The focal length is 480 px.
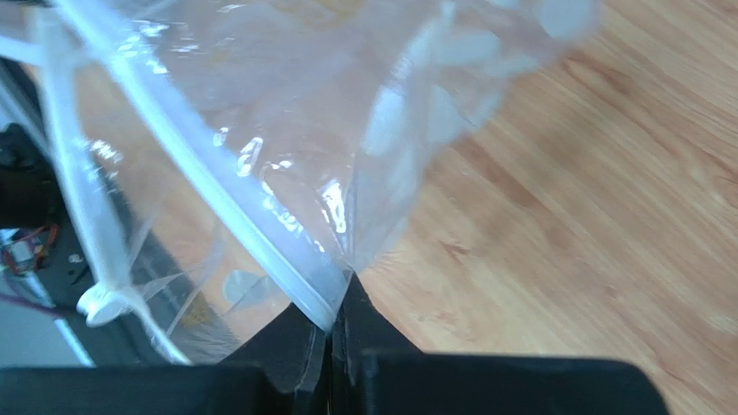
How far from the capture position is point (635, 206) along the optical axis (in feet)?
1.126

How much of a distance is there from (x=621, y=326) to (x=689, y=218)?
0.280ft

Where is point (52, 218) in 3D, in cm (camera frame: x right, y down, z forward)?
(-34.6, 1.2, 49.3)

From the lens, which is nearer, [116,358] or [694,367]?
[694,367]

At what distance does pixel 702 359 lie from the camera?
0.330 m

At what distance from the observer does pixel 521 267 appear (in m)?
0.364

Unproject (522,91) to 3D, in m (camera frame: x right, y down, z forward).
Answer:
(0.113, -0.086, 0.367)

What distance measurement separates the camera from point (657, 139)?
340mm

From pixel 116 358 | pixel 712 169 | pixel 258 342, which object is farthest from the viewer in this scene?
pixel 116 358

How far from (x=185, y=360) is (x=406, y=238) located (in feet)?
0.806

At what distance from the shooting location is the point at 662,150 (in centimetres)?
33.9

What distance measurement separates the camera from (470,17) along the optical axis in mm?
246

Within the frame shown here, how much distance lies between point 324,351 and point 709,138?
0.346 m

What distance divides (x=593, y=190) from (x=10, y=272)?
608mm

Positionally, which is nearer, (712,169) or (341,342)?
(341,342)

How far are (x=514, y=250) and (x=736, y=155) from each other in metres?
0.150

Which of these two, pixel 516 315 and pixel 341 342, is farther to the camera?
pixel 516 315

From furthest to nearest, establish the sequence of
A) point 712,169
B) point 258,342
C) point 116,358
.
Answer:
point 116,358 → point 712,169 → point 258,342

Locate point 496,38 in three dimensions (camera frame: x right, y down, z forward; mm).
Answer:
(66, -88, 255)

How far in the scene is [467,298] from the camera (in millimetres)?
376

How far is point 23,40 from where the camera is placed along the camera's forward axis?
1.277 ft

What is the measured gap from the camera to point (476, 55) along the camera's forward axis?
0.254 m

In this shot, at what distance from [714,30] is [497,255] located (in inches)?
7.98
